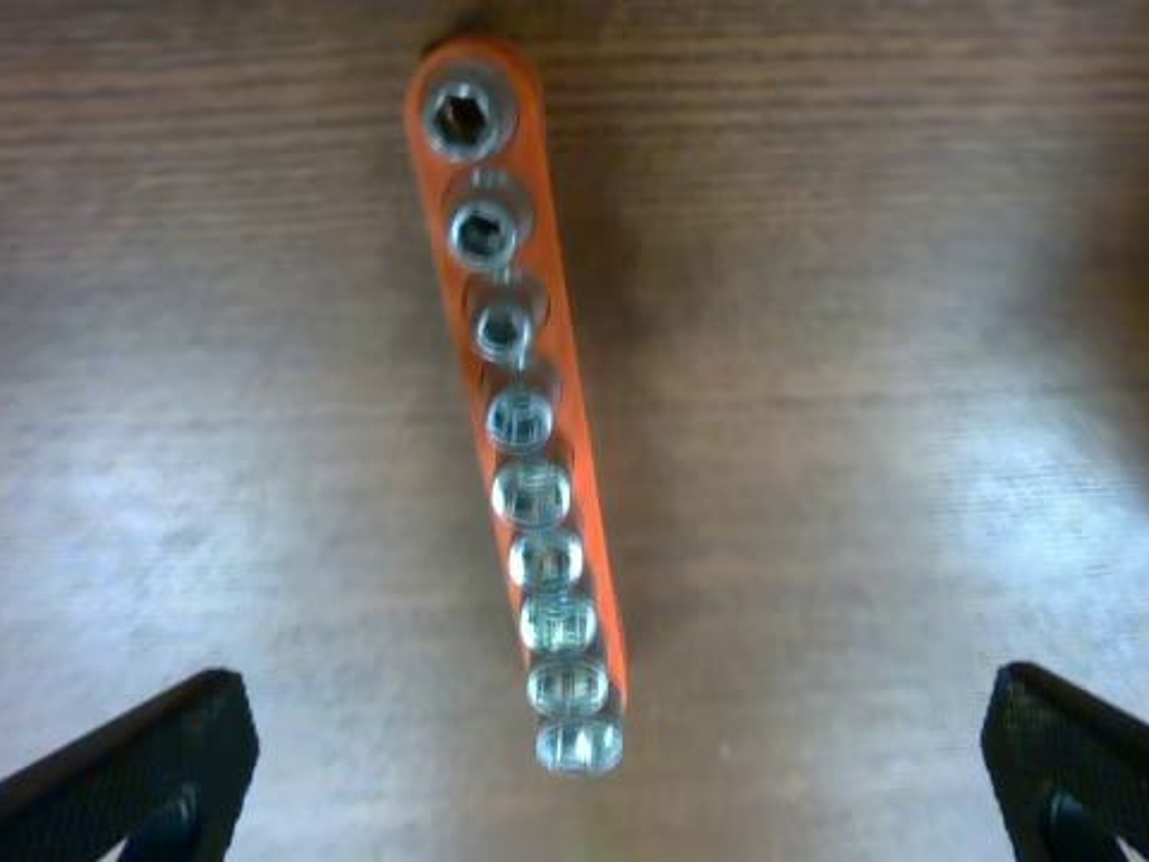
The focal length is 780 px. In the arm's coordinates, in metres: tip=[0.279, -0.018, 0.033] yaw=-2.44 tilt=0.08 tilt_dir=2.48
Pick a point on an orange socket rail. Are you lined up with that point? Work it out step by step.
Orange socket rail: at (475, 87)
Going straight down, the gripper lands at: (616, 498)
Gap right in the picture ≈ -0.016 m
Gap up in the picture ≈ 0.067 m
Picture right, in the arm's axes = (cos(yaw), sin(yaw)) = (cos(-2.44), sin(-2.44)) = (-0.764, -0.645)
Picture up, in the arm's axes = (-sin(yaw), cos(yaw)) = (0.645, -0.764)
Move = gap right × picture right + gap up × picture up = -0.016 × (-0.764, -0.645) + 0.067 × (0.645, -0.764) = (0.055, -0.041) m
Goal = tip + move = (0.279, -0.018) + (0.055, -0.041) = (0.334, -0.059) m
Distance to move = √(0.055² + (-0.041)²) = 0.069 m
Lined up (within 0.02 m)? 0.069 ≥ 0.02, so no
